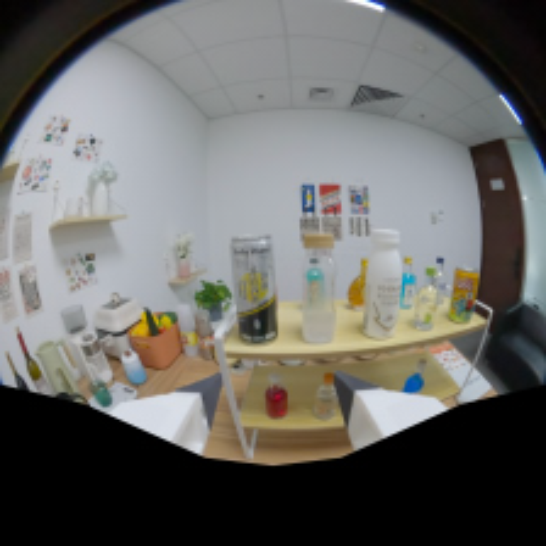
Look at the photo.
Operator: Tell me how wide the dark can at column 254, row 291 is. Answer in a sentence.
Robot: I'd say 1.9 in.
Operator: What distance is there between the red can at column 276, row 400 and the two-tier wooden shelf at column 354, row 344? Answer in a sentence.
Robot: I get 6.4 in.
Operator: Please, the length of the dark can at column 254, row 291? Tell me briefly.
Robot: Estimated 5.3 in.
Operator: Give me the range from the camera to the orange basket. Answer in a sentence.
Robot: It's roughly 25.3 in from the lens.
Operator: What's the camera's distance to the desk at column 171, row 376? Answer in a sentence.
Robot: That's 25.5 in.
